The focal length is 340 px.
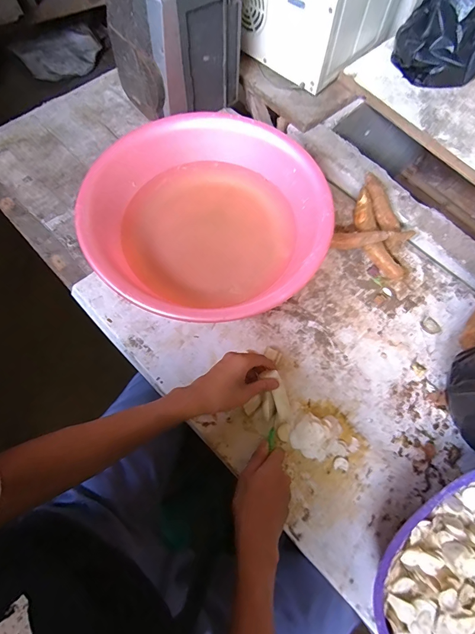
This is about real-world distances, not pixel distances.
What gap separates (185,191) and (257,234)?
6.90 inches

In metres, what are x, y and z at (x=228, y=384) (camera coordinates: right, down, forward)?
(-0.012, 0.093, 0.462)

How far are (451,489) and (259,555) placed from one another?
10.75 inches

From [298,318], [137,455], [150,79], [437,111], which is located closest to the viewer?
[137,455]

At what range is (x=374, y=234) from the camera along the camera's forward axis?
2.056ft

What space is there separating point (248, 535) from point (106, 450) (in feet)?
0.63

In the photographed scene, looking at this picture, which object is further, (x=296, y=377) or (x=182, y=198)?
(x=182, y=198)

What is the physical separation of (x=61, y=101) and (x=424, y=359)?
0.99 meters

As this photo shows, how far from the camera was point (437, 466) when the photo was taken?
530 mm

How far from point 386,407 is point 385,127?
862mm

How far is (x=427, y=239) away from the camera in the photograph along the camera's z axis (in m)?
0.69

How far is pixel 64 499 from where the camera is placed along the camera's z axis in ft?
1.51

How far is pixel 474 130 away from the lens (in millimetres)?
739

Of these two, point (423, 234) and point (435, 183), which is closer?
point (423, 234)

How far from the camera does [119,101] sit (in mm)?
824

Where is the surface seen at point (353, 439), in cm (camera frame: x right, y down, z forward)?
(18.4, 19.4, 53.4)

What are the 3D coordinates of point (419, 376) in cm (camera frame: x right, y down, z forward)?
(31.2, 10.2, 58.1)

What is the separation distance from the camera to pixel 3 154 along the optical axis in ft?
2.44

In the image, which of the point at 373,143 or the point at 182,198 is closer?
the point at 182,198

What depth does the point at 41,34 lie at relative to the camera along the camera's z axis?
1612 millimetres

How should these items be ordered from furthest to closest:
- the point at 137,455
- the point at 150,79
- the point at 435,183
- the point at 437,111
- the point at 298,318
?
the point at 435,183 → the point at 437,111 → the point at 150,79 → the point at 298,318 → the point at 137,455

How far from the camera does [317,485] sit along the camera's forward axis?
513mm

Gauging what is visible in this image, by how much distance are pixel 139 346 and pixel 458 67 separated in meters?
0.90
